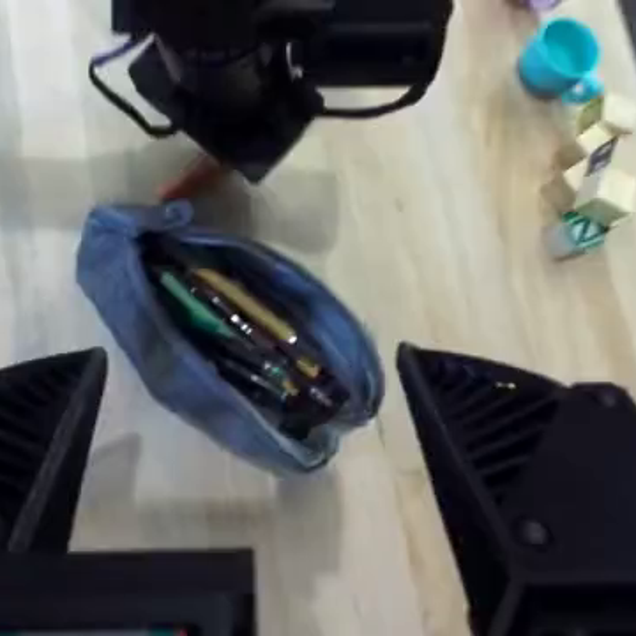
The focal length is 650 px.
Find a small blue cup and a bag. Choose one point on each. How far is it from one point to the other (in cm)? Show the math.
Small blue cup: pixel (560, 59), depth ≈ 55.7 cm
Bag: pixel (184, 382), depth ≈ 38.9 cm
Difference in the image plane ≈ 40.4 cm
Depth difference = 55.7 − 38.9 = 16.8 cm
Total distance = √(difference in the image plane² + depth difference²) = √(40.4² + 16.8²) = 43.8 cm
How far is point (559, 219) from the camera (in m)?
0.511
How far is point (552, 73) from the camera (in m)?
0.530
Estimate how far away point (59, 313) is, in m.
0.457
